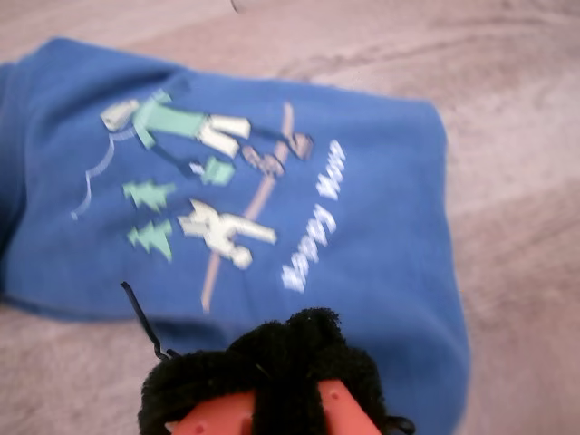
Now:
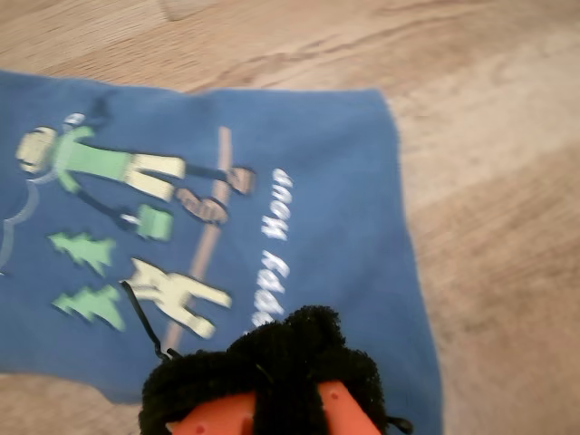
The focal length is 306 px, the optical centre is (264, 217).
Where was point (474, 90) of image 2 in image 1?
[517, 111]
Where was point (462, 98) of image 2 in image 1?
[505, 118]
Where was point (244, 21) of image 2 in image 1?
[305, 19]
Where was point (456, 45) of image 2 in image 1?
[505, 66]
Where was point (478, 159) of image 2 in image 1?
[513, 177]
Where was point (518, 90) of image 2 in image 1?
[557, 116]
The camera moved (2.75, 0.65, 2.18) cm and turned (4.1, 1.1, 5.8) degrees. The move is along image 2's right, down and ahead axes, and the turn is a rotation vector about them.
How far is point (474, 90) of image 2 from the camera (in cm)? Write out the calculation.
In image 1: (517, 111)
Lens distortion: small
Without the rotation = (517, 111) rotated by (-4.1, -1.1, -5.8) degrees = (491, 113)
Disparity in y = 113 − 90 = 23 px
Pixels from centre = 113 − 217 = -104 px
Depth = (focal length × move down − pixels from centre × move ahead) ÷ disparity = (306 × 0.65 − (-104) × 2.18) ÷ 23 = (198.9 − (-226.72)) ÷ 23 = 425.62 ÷ 23 = 18.5 cm
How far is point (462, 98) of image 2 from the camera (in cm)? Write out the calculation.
In image 1: (505, 118)
Lens distortion: small
Without the rotation = (505, 118) rotated by (-4.1, -1.1, -5.8) degrees = (481, 120)
Disparity in y = 120 − 98 = 22 px
Pixels from centre = 120 − 217 = -97 px
Depth = (focal length × move down − pixels from centre × move ahead) ÷ disparity = (306 × 0.65 − (-97) × 2.18) ÷ 22 = (198.9 − (-211.46)) ÷ 22 = 410.36 ÷ 22 = 18.7 cm
